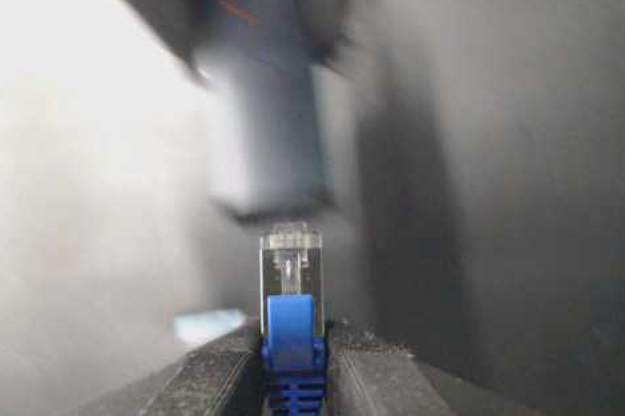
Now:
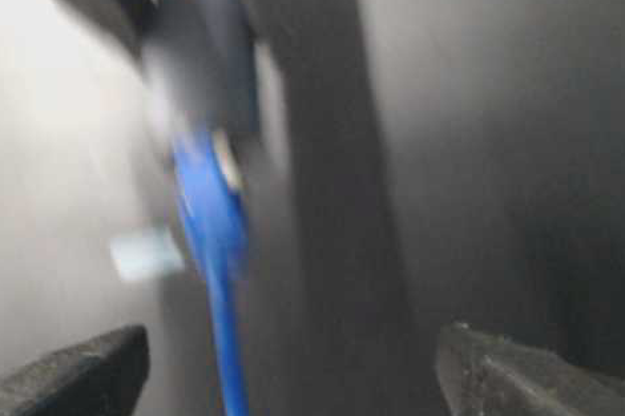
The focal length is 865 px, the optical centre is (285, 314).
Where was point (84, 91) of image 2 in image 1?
[145, 141]
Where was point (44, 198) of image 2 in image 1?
[97, 250]
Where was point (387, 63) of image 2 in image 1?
[463, 133]
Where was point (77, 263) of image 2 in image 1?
[129, 321]
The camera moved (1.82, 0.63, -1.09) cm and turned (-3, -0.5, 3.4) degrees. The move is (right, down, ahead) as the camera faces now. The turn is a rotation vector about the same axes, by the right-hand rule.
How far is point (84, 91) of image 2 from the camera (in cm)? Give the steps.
In image 1: (145, 141)
Lens distortion: small
Without the rotation = (145, 141) rotated by (3, 0.5, -3.4) degrees = (140, 102)
Parallax in x = 140 - 84 = 56 px
Pixels from centre = 140 - 285 = -145 px
Depth = (focal length · move right - pixels from centre · move ahead) / parallax = (865 · 1.82 - (-145) · (-1.09)) / 56 = (1574.3 - 158.05) / 56 = 1416.25 / 56 = 25.3 cm
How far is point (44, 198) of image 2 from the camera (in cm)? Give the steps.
In image 1: (97, 250)
Lens distortion: small
Without the rotation = (97, 250) rotated by (3, 0.5, -3.4) degrees = (99, 216)
Parallax in x = 99 - 44 = 55 px
Pixels from centre = 99 - 285 = -186 px
Depth = (focal length · move right - pixels from centre · move ahead) / parallax = (865 · 1.82 - (-186) · (-1.09)) / 55 = (1574.3 - 202.74) / 55 = 1371.56 / 55 = 24.9 cm
